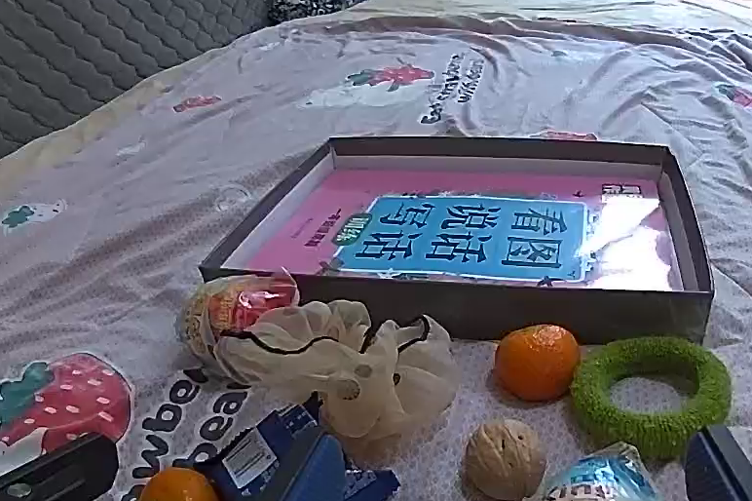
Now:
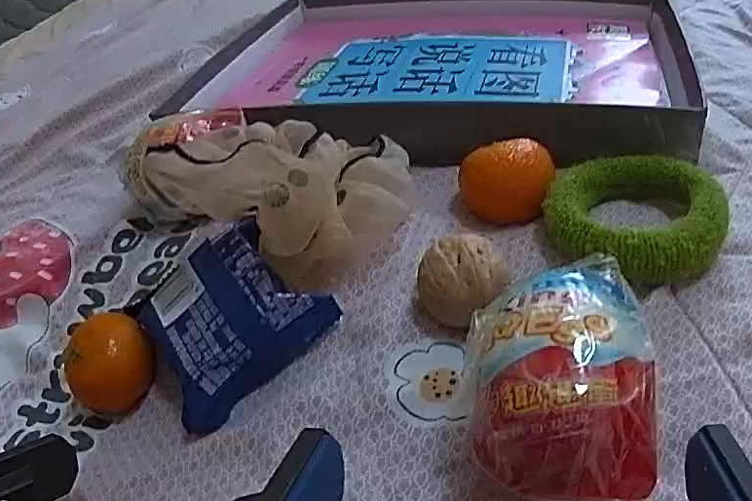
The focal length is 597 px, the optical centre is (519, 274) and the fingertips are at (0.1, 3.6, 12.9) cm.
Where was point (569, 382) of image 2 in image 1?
out of view
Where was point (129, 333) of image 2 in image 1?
[201, 489]
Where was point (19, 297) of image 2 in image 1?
[80, 434]
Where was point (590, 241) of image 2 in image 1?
[613, 425]
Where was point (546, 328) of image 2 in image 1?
out of view
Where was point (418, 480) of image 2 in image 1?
out of view
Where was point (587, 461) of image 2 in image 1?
out of view
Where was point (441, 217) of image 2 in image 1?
[481, 394]
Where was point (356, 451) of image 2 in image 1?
out of view
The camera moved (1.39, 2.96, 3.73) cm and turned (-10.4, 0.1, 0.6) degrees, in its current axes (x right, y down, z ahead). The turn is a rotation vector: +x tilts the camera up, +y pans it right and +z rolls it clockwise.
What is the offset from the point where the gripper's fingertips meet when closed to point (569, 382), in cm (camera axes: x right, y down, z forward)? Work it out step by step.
Same point in image 1: out of view, so can't triangulate
Depth: about 14.0 cm
Right of the camera = (x - centre x) * depth / focal length = (569 - 519) * 14.0 / 597 = 1.2 cm
Down from the camera = (y - centre y) * depth / focal length = (382 - 274) * 14.0 / 597 = 2.5 cm
From the fingertips = (right, down, depth) - fingertips = (1.2, 2.5, 14.0) - (0.1, 3.6, 12.9) = (1.1, -1.1, 1.1) cm
Between the fingers? maybe
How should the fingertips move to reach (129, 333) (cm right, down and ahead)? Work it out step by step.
Same point in image 1: (201, 489)
Lens distortion: too large to triangulate
Depth: about 18.6 cm
Right of the camera: about -14.4 cm
Down from the camera: about 2.2 cm
From the fingertips = (right, down, depth) - fingertips = (-14.4, 2.2, 18.6) - (0.1, 3.6, 12.9) = (-14.5, -1.4, 5.7) cm
Between the fingers? no
